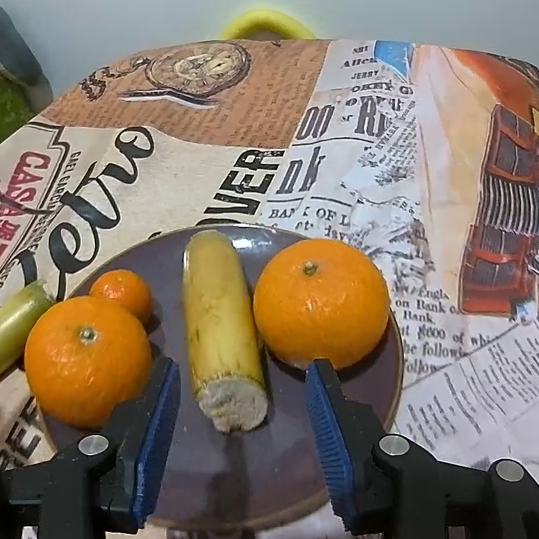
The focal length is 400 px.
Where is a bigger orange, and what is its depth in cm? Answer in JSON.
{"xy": [320, 302], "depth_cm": 17.1}
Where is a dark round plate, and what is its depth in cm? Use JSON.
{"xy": [256, 479], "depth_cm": 15.6}
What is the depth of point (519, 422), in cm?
14.8
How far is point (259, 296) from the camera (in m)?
0.191
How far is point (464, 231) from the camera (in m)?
0.236
